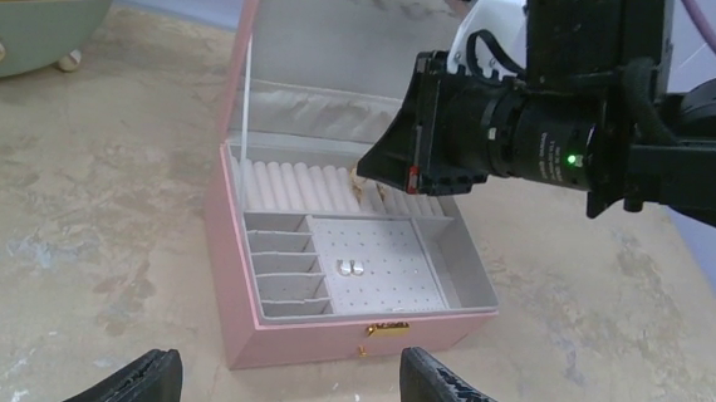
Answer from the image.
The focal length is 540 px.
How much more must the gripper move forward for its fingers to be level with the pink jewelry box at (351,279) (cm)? Around 20.7cm
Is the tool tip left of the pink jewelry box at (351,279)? Yes
